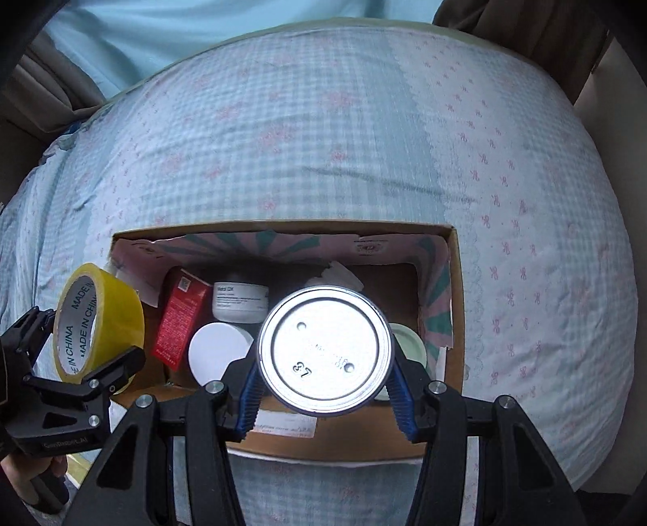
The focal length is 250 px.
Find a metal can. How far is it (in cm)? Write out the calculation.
Location: (326, 351)
Opposite edges: (256, 351), (394, 351)
Apparent size = 394 - 256 = 138 px
Physical size ≈ 5.1 cm
Distance = focal length * physical size / apparent size = 250 * 5.1 / 138 = 9.2 cm
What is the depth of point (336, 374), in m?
0.084
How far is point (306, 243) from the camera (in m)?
0.185
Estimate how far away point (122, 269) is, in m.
0.190
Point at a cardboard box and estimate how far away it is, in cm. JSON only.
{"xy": [455, 324], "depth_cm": 14.3}
